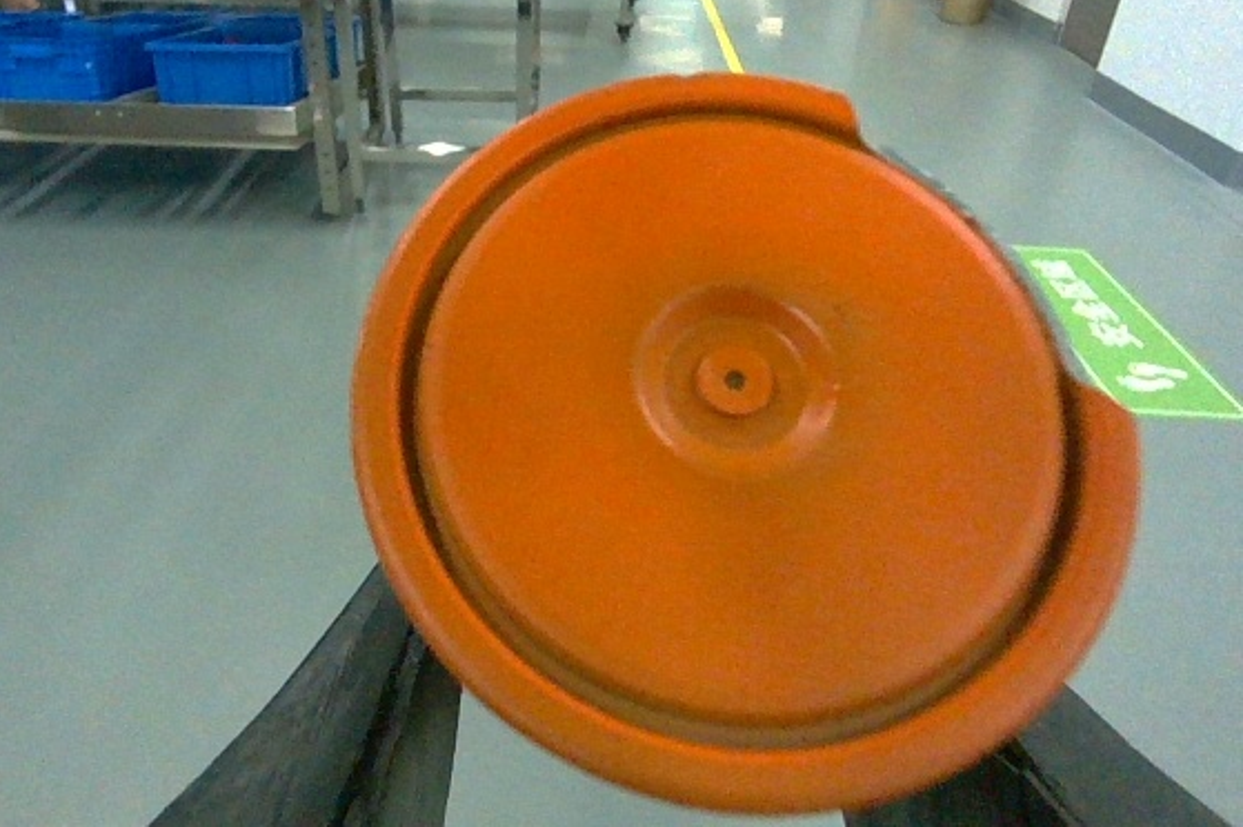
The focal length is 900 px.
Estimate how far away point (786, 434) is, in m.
0.066
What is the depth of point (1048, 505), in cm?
6.5
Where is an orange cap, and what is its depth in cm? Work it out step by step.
Location: (643, 465)
Opposite edges: (449, 183), (1005, 739)
Apparent span = √((1005 − 449)² + (739 − 183)²) = 786 px
Physical span ≈ 5.7 cm
Distance = focal length × physical span ÷ apparent span = 900 × 5.7 ÷ 786 = 6.5 cm
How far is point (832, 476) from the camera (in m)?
0.067
